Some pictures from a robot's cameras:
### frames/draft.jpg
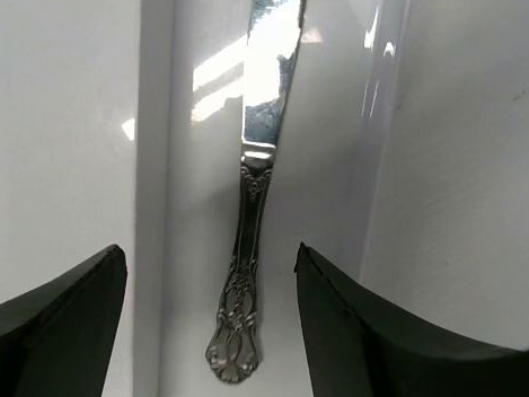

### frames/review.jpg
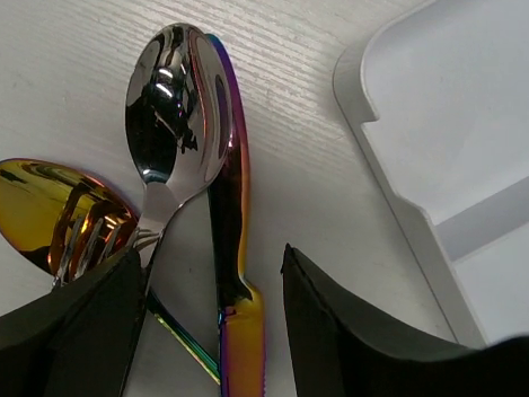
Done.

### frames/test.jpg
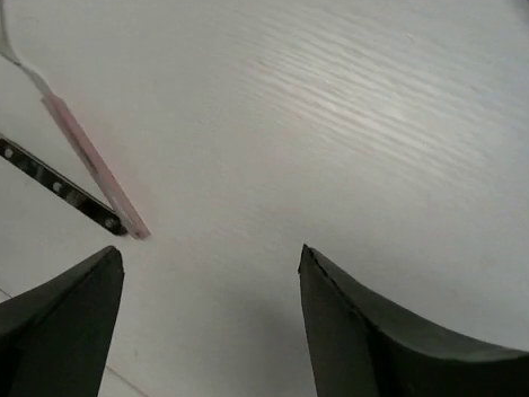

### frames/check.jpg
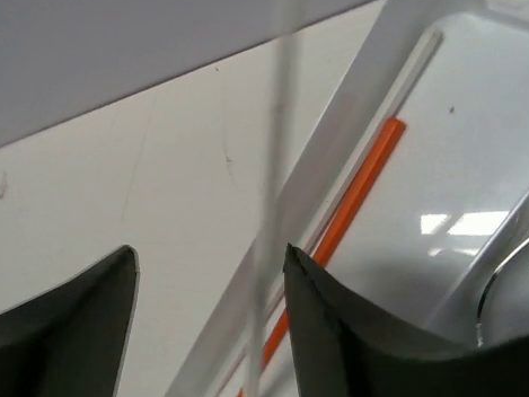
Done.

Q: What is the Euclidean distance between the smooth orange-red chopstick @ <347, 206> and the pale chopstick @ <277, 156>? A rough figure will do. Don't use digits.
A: six centimetres
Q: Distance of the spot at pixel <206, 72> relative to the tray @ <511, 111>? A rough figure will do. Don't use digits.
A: eighteen centimetres
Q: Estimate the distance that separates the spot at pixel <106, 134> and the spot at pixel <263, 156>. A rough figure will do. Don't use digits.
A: eighteen centimetres
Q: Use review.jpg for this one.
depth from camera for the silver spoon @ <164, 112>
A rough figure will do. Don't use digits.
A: fourteen centimetres
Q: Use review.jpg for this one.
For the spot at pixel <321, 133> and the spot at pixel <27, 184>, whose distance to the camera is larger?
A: the spot at pixel <321, 133>
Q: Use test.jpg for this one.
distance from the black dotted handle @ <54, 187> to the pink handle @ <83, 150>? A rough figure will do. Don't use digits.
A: three centimetres
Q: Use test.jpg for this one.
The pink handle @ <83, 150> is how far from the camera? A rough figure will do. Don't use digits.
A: thirty centimetres
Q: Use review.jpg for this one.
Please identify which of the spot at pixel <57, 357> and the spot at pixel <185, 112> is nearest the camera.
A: the spot at pixel <57, 357>
